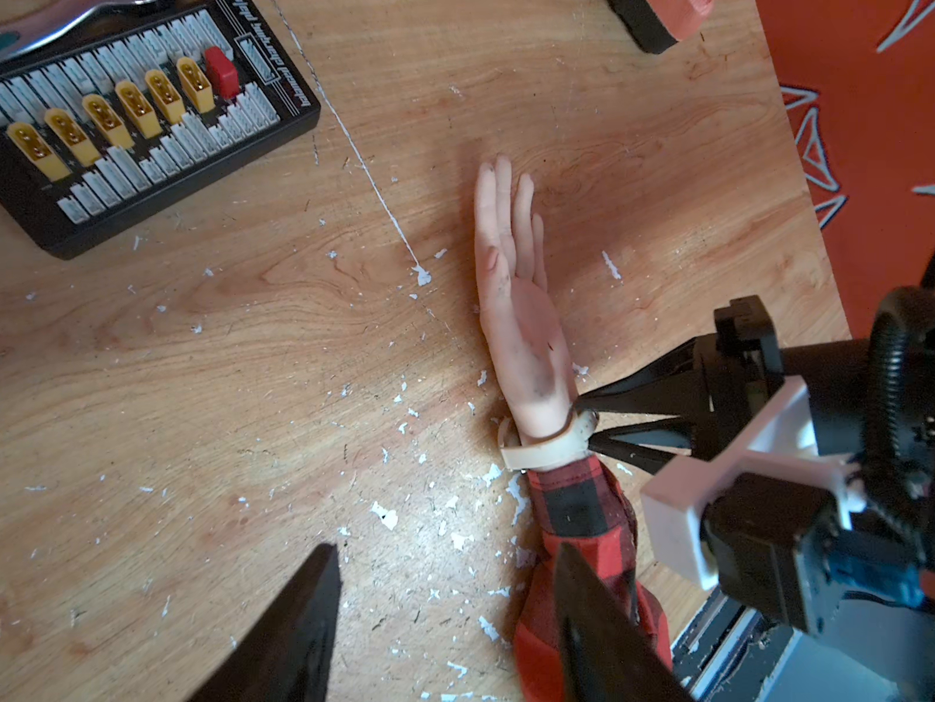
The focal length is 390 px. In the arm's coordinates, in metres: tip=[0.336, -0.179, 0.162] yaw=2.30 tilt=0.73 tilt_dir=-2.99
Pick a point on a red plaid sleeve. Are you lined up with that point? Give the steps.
Red plaid sleeve: pixel (583, 510)
Going straight down, the gripper lands at: (335, 464)
Error right in the picture ≈ 0.151 m
Error up in the picture ≈ -0.034 m
Picture right, in the arm's axes = (cos(yaw), sin(yaw)) = (cos(2.30), sin(2.30)) = (-0.666, 0.746)
Picture up, in the arm's axes = (-sin(yaw), cos(yaw)) = (-0.746, -0.666)
Move = error right × picture right + error up × picture up = 0.151 × (-0.666, 0.746) + (-0.034) × (-0.746, -0.666) = (-0.075, 0.135) m
New position = tip + move = (0.336, -0.179) + (-0.075, 0.135) = (0.261, -0.044) m
Distance to move = √((-0.075)² + 0.135²) = 0.154 m
Lined up (within 0.02 m)? 0.154 ≥ 0.02, so no
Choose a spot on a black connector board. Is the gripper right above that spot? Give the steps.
Black connector board: pixel (92, 130)
Going straight down, the gripper lands at: (335, 464)
Error right in the picture ≈ -0.113 m
Error up in the picture ≈ 0.147 m
Picture right, in the arm's axes = (cos(yaw), sin(yaw)) = (cos(2.30), sin(2.30)) = (-0.666, 0.746)
Picture up, in the arm's axes = (-sin(yaw), cos(yaw)) = (-0.746, -0.666)
Move = error right × picture right + error up × picture up = -0.113 × (-0.666, 0.746) + 0.147 × (-0.746, -0.666) = (-0.034, -0.182) m
New position = tip + move = (0.336, -0.179) + (-0.034, -0.182) = (0.302, -0.361) m
Distance to move = √((-0.034)² + (-0.182)²) = 0.185 m
Lined up (within 0.02 m)? 0.185 ≥ 0.02, so no
